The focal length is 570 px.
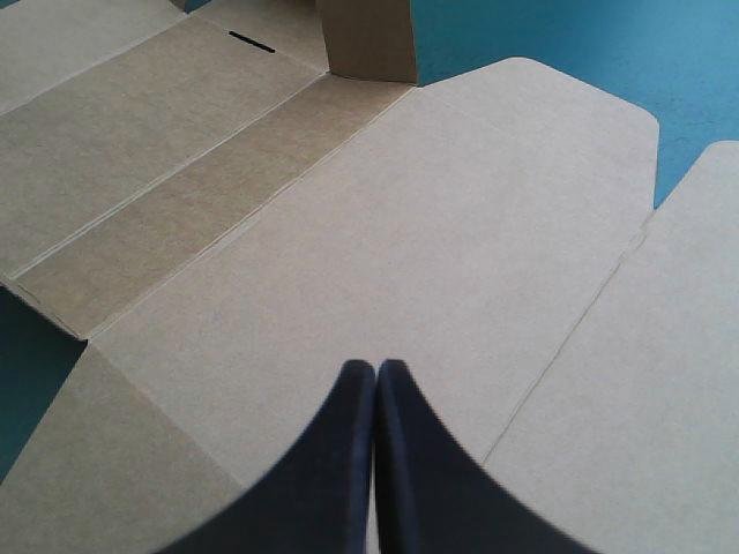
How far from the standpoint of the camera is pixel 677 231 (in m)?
0.344

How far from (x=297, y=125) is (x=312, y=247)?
0.415 feet

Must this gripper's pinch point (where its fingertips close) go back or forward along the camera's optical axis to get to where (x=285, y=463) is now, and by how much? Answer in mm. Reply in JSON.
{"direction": "back", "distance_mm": 43}

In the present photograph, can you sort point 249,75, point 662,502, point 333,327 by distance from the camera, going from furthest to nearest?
point 249,75
point 333,327
point 662,502

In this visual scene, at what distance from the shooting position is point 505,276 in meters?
0.325

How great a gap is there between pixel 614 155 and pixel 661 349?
0.510ft

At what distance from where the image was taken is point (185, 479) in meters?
0.253

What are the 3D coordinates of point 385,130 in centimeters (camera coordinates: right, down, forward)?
(1.2, -8.8, 41.9)

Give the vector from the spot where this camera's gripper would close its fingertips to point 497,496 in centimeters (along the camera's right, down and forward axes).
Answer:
(1.5, -0.1, -5.0)

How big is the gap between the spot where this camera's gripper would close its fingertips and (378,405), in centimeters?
2.4

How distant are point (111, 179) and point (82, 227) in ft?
0.155

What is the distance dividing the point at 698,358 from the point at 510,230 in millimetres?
119

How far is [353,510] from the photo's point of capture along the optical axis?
68 millimetres

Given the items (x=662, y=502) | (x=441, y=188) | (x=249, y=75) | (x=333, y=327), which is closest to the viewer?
(x=662, y=502)

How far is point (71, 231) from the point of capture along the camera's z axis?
365 millimetres

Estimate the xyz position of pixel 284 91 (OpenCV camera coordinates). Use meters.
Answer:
(-0.068, -0.128, 0.463)

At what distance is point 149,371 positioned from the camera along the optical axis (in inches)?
11.38

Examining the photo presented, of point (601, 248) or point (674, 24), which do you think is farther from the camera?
point (674, 24)

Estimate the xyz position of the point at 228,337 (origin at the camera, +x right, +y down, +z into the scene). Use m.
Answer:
(-0.074, 0.046, 0.301)

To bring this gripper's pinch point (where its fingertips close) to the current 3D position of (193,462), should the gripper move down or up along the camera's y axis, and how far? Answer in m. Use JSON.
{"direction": "down", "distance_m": 0.063}

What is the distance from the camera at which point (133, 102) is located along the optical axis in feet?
1.515

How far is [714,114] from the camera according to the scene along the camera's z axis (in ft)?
1.370

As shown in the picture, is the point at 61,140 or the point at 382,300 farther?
the point at 61,140

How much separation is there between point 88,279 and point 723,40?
0.522 metres

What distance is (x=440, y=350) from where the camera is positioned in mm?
293

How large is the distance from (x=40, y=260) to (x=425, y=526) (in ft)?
1.146

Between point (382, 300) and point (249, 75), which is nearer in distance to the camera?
point (382, 300)
